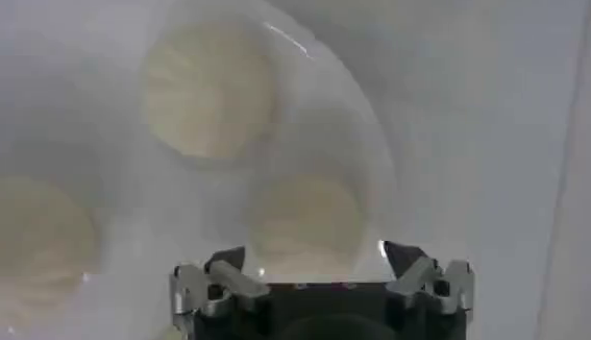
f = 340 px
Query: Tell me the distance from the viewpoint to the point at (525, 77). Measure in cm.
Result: 30.7 cm
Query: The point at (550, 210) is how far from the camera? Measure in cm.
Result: 32.4 cm
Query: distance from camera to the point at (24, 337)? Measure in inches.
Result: 7.8 in
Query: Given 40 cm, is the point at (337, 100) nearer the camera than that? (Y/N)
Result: Y
